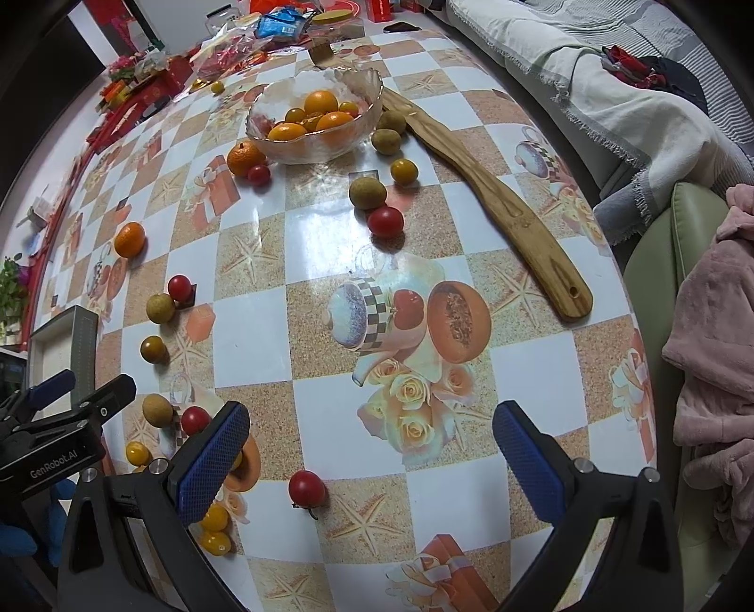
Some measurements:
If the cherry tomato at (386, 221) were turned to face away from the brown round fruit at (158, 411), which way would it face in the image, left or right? right
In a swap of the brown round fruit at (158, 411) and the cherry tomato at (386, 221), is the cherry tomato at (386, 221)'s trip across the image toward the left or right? left
